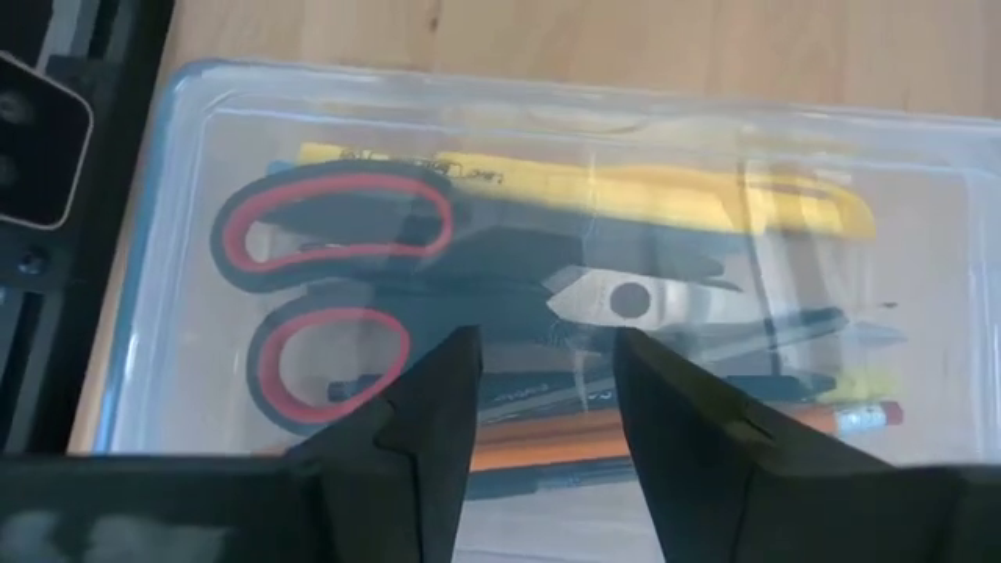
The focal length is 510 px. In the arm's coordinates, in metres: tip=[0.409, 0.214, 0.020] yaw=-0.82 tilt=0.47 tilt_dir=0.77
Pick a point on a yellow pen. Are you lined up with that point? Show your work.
Yellow pen: at (595, 186)
Going straight down, the gripper lands at: (540, 360)
Error right in the image ≈ 0.015 m
Error up in the image ≈ 0.047 m
Image right, in the arm's axes = (cos(yaw), sin(yaw)) = (cos(-0.82), sin(-0.82)) = (0.682, -0.731)
Image up, in the arm's axes = (-sin(yaw), cos(yaw)) = (0.731, 0.682)
Move = error right × image right + error up × image up = 0.015 × (0.682, -0.731) + 0.047 × (0.731, 0.682) = (0.045, 0.021) m
Target = tip + move = (0.409, 0.214) + (0.045, 0.021) = (0.454, 0.235) m
Length of the move = √(0.045² + 0.021²) = 0.050 m
Lined up (within 0.02 m)? 0.050 ≥ 0.02, so no
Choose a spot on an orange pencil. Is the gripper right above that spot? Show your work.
Orange pencil: at (546, 459)
Going straight down, the gripper lands at: (540, 360)
Error right in the image ≈ 0.002 m
Error up in the image ≈ -0.026 m
Image right, in the arm's axes = (cos(yaw), sin(yaw)) = (cos(-0.82), sin(-0.82)) = (0.682, -0.731)
Image up, in the arm's axes = (-sin(yaw), cos(yaw)) = (0.731, 0.682)
Move = error right × image right + error up × image up = 0.002 × (0.682, -0.731) + (-0.026) × (0.731, 0.682) = (-0.018, -0.019) m
Target = tip + move = (0.409, 0.214) + (-0.018, -0.019) = (0.391, 0.195) m
Length of the move = √((-0.018)² + (-0.019)²) = 0.026 m
Lined up (within 0.02 m)? 0.026 ≥ 0.02, so no
